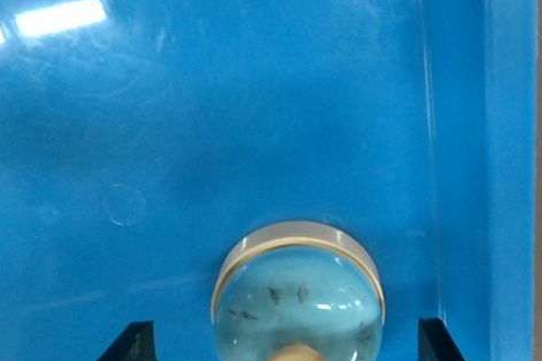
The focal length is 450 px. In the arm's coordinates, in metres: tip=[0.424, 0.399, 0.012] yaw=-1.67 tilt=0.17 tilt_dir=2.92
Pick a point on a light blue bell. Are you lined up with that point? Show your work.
Light blue bell: at (299, 315)
Spot straight below the gripper: (285, 327)
Gap right in the image ≈ 0.006 m
Gap up in the image ≈ 0.020 m
Image right, in the arm's axes = (cos(yaw), sin(yaw)) = (cos(-1.67), sin(-1.67)) = (-0.099, -0.995)
Image up, in the arm's axes = (-sin(yaw), cos(yaw)) = (0.995, -0.099)
Move = gap right · image right + gap up · image up = 0.006 · (-0.099, -0.995) + 0.020 · (0.995, -0.099) = (0.019, -0.008) m
Goal = tip + move = (0.424, 0.399) + (0.019, -0.008) = (0.443, 0.391) m
Distance to move = √(0.019² + (-0.008)²) = 0.021 m
Lined up (within 0.02 m)? 0.021 ≥ 0.02, so no
